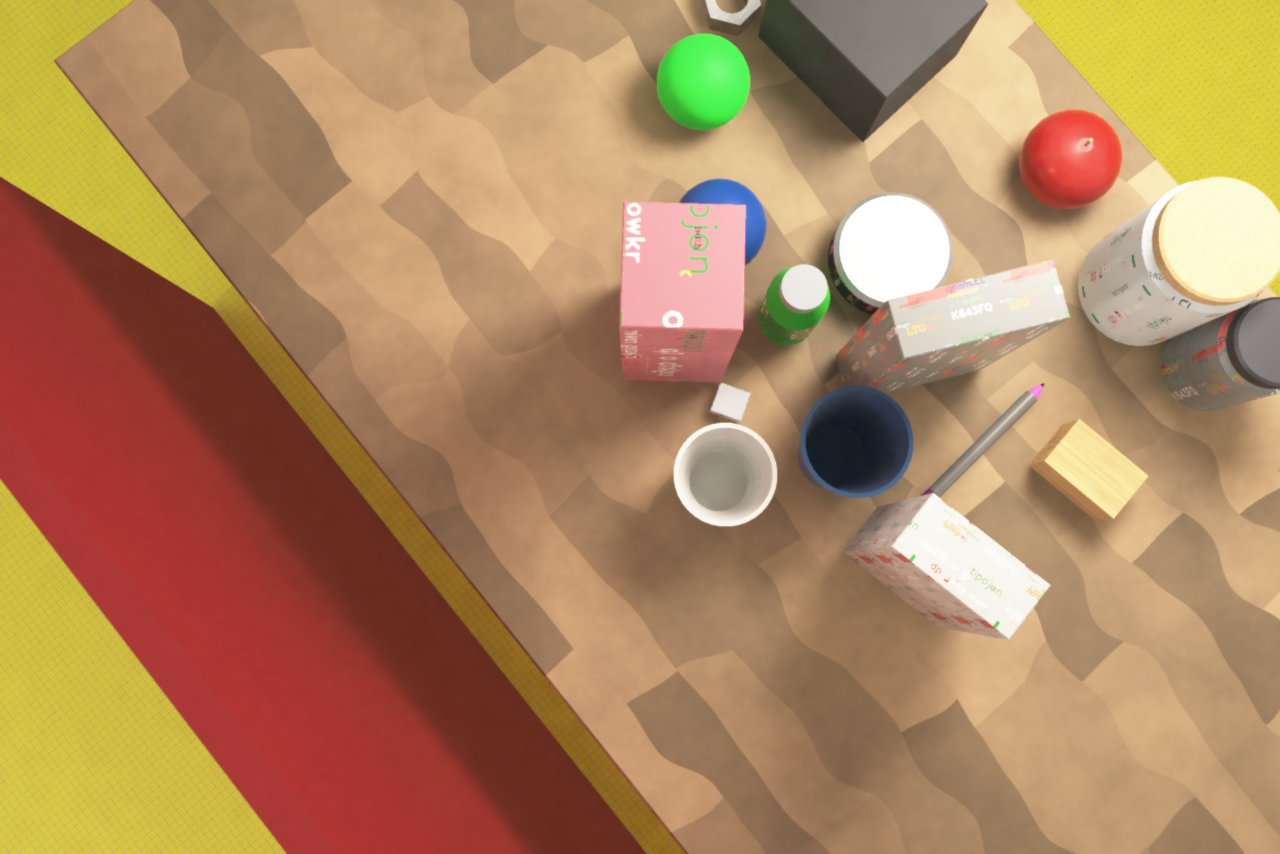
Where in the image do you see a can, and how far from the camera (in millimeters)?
[889,250], 902 millimeters

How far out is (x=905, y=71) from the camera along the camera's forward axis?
2.818 ft

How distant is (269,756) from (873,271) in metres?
0.515

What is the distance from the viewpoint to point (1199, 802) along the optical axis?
0.895 m

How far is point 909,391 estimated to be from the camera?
926 mm

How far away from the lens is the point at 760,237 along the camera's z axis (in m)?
0.890

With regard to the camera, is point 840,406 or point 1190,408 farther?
point 1190,408

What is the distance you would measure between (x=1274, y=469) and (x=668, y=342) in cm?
47.2

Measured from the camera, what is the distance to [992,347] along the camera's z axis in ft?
2.600

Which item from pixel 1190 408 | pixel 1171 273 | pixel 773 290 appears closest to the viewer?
pixel 1171 273

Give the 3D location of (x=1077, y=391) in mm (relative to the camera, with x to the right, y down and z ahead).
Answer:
(317, -26, 927)

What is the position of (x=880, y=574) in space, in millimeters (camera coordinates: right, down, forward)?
(165, 101, 878)

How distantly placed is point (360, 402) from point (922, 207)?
1.395 feet

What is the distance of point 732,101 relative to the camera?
89.7cm

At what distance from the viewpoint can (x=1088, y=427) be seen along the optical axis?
0.887 meters

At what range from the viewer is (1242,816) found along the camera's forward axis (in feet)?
2.933

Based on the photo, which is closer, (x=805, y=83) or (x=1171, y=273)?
(x=1171, y=273)

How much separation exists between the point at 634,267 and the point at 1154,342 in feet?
1.361

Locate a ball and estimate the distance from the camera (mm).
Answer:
(703,82), 885 mm
